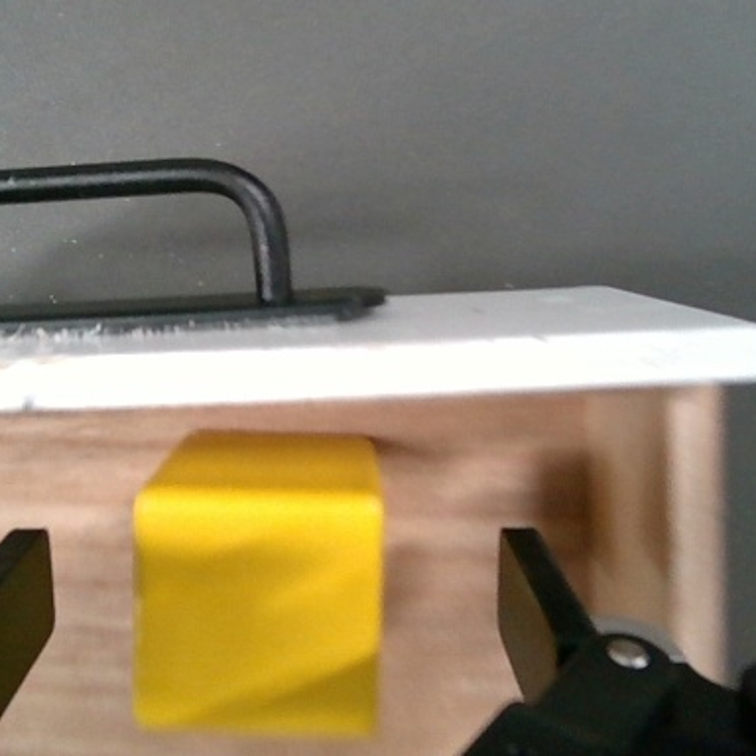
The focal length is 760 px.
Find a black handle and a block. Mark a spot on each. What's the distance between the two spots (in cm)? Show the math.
Black handle: at (158, 176), depth ≈ 16.2 cm
Block: at (258, 528), depth ≈ 15.5 cm
Gap across the image ≈ 7.6 cm
Depth gap = 16.2 − 15.5 = 0.7 cm
Distance = √(gap across the image² + depth gap²) = √(7.6² + 0.7²) = 7.6 cm
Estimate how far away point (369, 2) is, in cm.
29.9
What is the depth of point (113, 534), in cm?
21.5
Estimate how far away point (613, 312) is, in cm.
16.3
